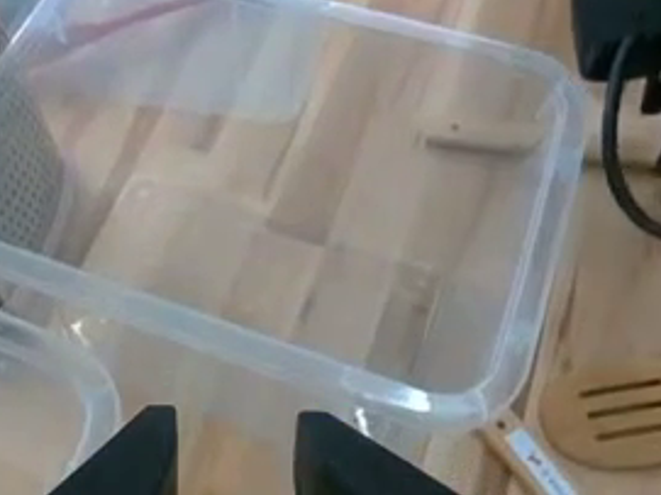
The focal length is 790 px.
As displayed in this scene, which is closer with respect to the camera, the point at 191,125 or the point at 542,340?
the point at 542,340

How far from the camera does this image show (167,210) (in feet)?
1.656

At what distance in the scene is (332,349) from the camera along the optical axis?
1.529 ft

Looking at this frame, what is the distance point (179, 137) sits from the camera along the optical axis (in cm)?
53.8

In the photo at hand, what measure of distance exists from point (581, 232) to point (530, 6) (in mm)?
200

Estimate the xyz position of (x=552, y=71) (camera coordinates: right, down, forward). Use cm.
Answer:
(9.4, -7.6, 38.2)

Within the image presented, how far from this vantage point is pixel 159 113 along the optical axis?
54.8 cm

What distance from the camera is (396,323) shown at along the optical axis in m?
0.481

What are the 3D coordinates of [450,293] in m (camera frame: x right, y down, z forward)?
(0.068, 0.029, 0.496)

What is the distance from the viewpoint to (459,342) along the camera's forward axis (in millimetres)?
480

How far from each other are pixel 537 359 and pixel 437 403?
0.203 meters

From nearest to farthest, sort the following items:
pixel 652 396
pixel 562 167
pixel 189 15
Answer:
pixel 562 167 < pixel 189 15 < pixel 652 396

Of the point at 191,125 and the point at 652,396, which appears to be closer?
the point at 652,396

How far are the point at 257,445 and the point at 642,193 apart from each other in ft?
0.974

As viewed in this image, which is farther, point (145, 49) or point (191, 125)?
point (191, 125)

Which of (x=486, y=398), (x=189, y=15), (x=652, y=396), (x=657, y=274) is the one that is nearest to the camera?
(x=486, y=398)

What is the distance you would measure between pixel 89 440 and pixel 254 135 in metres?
0.312

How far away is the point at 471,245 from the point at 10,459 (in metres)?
0.305

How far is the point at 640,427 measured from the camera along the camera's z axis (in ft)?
1.498

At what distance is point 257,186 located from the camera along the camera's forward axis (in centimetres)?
52.4

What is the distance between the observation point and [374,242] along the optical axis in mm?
510

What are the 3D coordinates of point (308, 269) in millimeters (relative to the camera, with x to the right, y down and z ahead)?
(-15, 14, 493)

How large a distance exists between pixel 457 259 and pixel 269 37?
0.603ft
